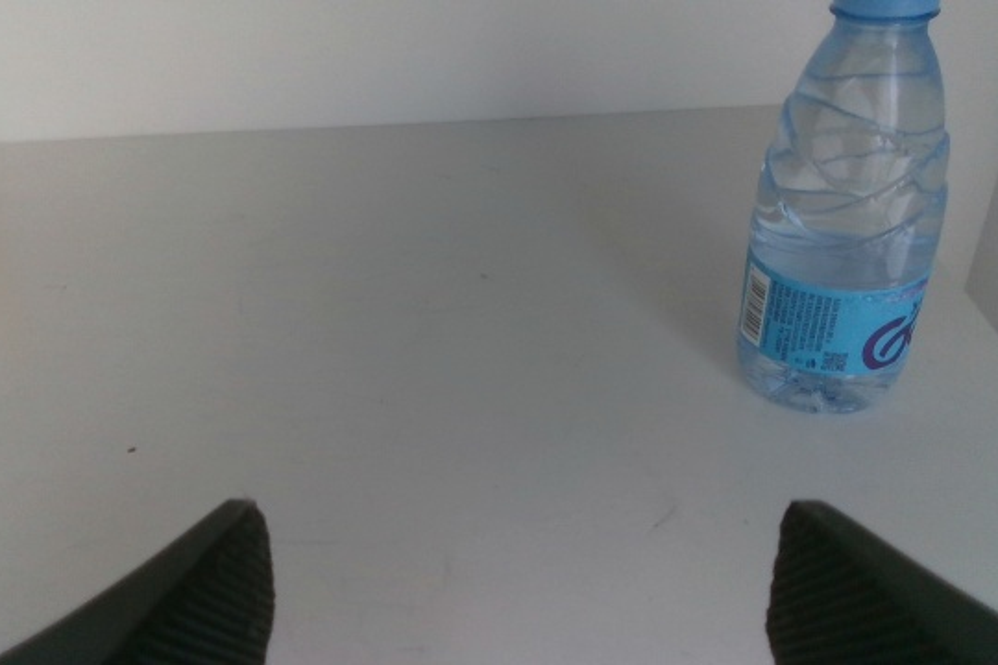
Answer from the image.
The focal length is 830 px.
The horizontal offset in the image from the tool tip to the bottle at (847, 215) is 0.12m right.
Along where the gripper points, the separation between its tips and the bottle at (847, 215) is 0.18m.
